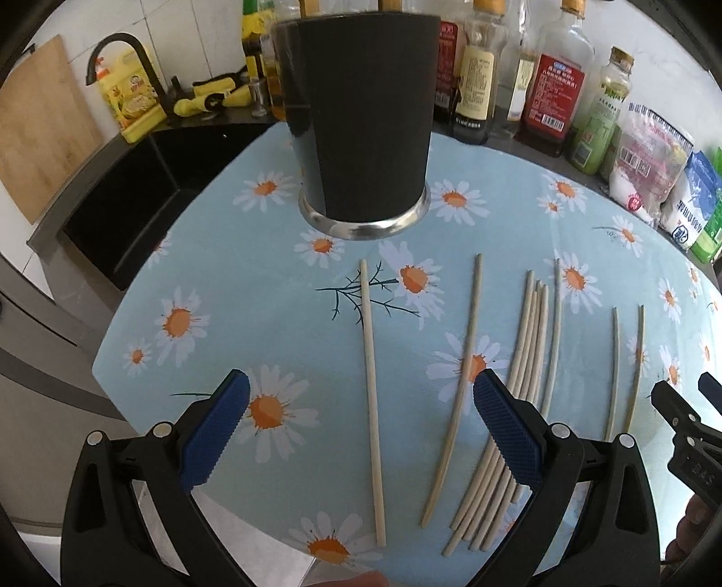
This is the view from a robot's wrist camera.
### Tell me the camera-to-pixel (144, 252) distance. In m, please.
0.483 m

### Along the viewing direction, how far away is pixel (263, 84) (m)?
0.309 m

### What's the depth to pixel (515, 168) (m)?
0.262 m

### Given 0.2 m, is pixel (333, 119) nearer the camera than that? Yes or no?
yes

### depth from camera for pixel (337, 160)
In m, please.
0.167 m

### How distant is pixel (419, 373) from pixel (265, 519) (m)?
0.137 m

